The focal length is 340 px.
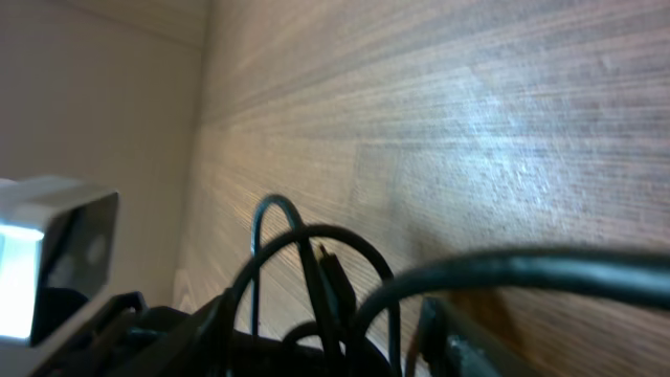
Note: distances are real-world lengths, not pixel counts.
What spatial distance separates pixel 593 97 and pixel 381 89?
0.343ft

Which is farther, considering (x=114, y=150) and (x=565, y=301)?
(x=114, y=150)

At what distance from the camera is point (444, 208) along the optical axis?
0.145m

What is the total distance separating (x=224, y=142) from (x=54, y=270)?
15.61 inches

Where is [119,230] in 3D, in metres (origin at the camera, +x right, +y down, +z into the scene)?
(-0.428, 0.087, 0.680)

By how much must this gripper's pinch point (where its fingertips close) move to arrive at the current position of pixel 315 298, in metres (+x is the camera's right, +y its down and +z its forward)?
(-0.005, 0.002, 0.017)

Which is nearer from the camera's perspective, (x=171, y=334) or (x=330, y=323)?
(x=171, y=334)

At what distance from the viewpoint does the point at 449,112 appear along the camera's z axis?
0.147 meters

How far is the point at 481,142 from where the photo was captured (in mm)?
133

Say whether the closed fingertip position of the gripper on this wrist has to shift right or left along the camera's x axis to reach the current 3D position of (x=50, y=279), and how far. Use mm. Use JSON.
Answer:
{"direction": "left", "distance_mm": 80}

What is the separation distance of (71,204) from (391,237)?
0.131 m

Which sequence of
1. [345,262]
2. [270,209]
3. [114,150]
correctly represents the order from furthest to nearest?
[114,150], [270,209], [345,262]

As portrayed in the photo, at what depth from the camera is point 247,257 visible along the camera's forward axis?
351 millimetres

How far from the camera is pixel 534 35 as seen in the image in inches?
4.67

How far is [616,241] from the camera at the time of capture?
9.4 cm

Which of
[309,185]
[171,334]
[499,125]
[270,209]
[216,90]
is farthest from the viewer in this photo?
[216,90]

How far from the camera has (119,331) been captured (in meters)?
0.133

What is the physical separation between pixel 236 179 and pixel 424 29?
30.1 cm

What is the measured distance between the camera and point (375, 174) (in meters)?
0.187

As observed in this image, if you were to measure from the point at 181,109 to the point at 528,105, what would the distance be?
716mm

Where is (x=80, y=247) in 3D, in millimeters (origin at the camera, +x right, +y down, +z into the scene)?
(-81, 19, 108)

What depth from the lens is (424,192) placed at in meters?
0.155

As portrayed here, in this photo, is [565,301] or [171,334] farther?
[565,301]

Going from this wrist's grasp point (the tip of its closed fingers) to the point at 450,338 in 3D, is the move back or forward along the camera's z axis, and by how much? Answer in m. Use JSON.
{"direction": "back", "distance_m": 0.017}

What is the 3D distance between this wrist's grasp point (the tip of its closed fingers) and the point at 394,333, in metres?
0.069

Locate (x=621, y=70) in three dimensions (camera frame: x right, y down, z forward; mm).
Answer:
(83, -34, 97)

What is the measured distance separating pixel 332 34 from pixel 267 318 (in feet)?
0.776
